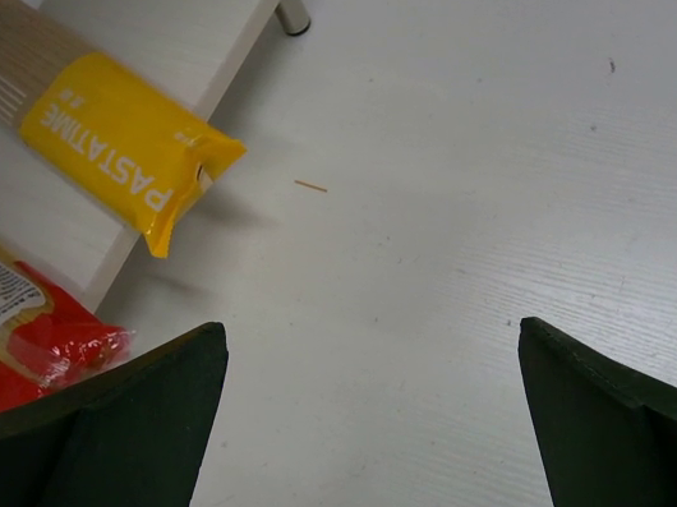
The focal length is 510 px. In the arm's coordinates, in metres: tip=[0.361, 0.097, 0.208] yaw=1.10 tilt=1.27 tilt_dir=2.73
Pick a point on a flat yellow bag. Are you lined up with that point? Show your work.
Flat yellow bag: pixel (120, 147)
Spot straight below the gripper: (439, 406)
Gap right in the picture ≈ -0.175 m
Gap up in the picture ≈ 0.145 m
Picture right, in the arm's axes = (cos(yaw), sin(yaw)) = (cos(1.10), sin(1.10)) = (0.454, 0.891)
Picture up, in the arm's axes = (-sin(yaw), cos(yaw)) = (-0.891, 0.454)
Move = gap right × picture right + gap up × picture up = -0.175 × (0.454, 0.891) + 0.145 × (-0.891, 0.454) = (-0.209, -0.090) m
Goal = tip + move = (0.361, 0.097) + (-0.209, -0.090) = (0.152, 0.007) m
Distance to move = √((-0.209)² + (-0.090)²) = 0.228 m
Lined up (within 0.02 m)? 0.228 ≥ 0.02, so no
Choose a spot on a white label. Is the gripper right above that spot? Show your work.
White label: pixel (1, 295)
Spot straight below the gripper: (439, 406)
Gap right in the picture ≈ -0.236 m
Gap up in the picture ≈ 0.056 m
Picture right, in the arm's axes = (cos(yaw), sin(yaw)) = (cos(1.10), sin(1.10)) = (0.454, 0.891)
Picture up, in the arm's axes = (-sin(yaw), cos(yaw)) = (-0.891, 0.454)
Move = gap right × picture right + gap up × picture up = -0.236 × (0.454, 0.891) + 0.056 × (-0.891, 0.454) = (-0.157, -0.185) m
Goal = tip + move = (0.361, 0.097) + (-0.157, -0.185) = (0.204, -0.088) m
Distance to move = √((-0.157)² + (-0.185)²) = 0.243 m
Lined up (within 0.02 m)? 0.243 ≥ 0.02, so no
